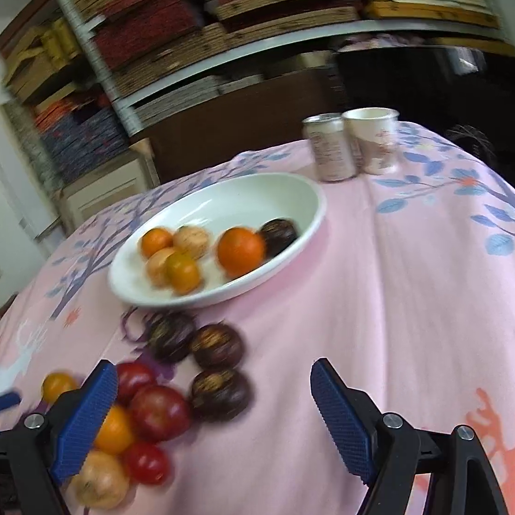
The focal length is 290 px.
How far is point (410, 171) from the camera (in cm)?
28.7
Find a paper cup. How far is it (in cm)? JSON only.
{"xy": [371, 126], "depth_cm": 27.4}
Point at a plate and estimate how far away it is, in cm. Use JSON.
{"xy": [255, 199], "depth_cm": 37.4}
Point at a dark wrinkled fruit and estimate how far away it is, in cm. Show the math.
Location: (217, 346)
Edge pixels: (191, 351), (243, 342)
Apparent size = sqrt((243 - 191)**2 + (351 - 342)**2) = 53 px
Real size ~ 3.8 cm
Depth = focal length * real size / apparent size = 290 * 3.8 / 53 = 20.8 cm
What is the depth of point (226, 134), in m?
1.05
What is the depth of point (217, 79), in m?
0.99
